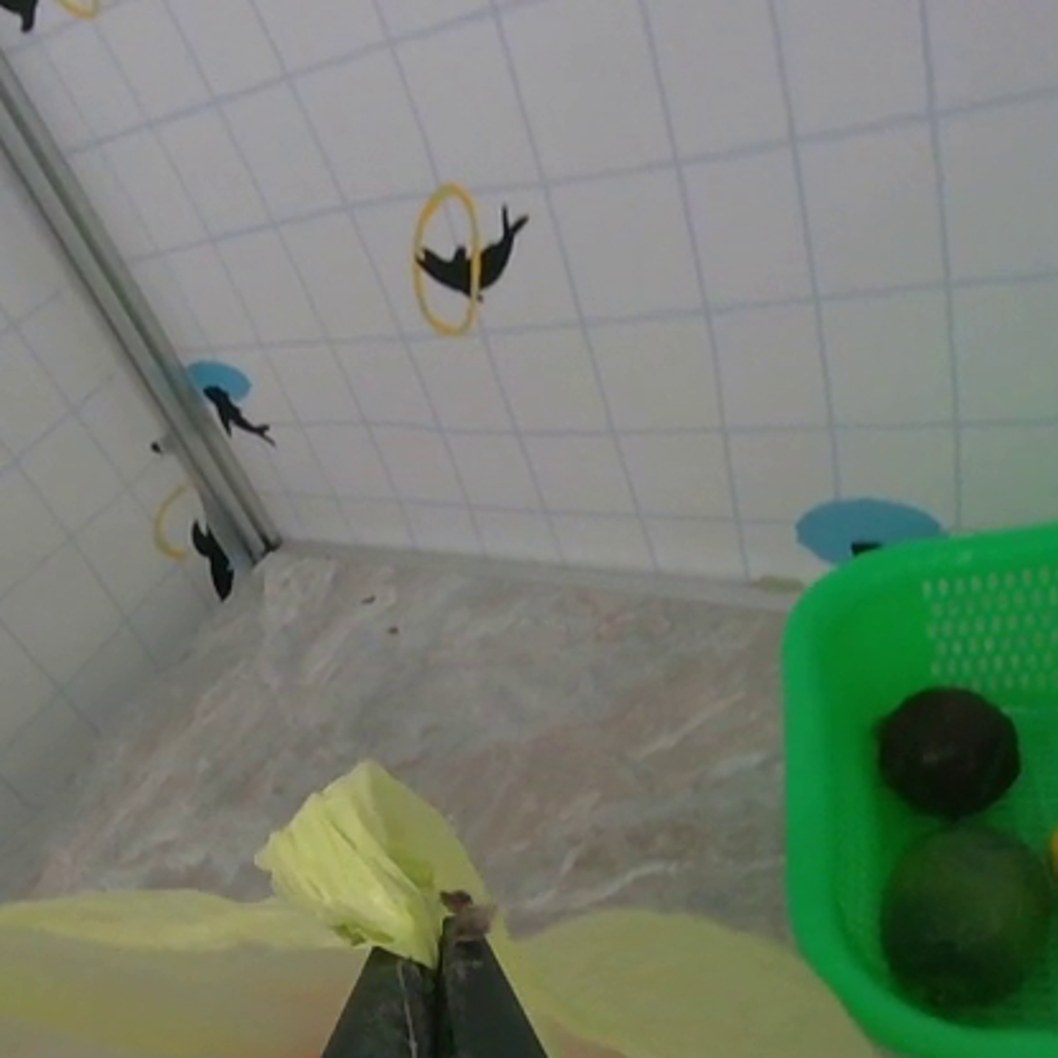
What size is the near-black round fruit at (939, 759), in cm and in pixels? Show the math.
Actual size ≈ 6.0 cm
Edge pixels: (901, 798), (994, 705)
Apparent size = sqrt((994 - 901)^2 + (798 - 705)^2) = 132 px
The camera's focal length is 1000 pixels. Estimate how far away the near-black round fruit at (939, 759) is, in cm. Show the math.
Distance from the camera = focal length * actual size / apparent size = 1000 * 6.0 / 132 = 45.5 cm
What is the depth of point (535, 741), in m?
0.632
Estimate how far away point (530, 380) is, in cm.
67.7
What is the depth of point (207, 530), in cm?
96.0
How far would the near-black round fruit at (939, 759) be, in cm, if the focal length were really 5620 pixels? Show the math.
Distance from the camera = focal length * actual size / apparent size = 5620 * 6.0 / 132 = 255.5 cm
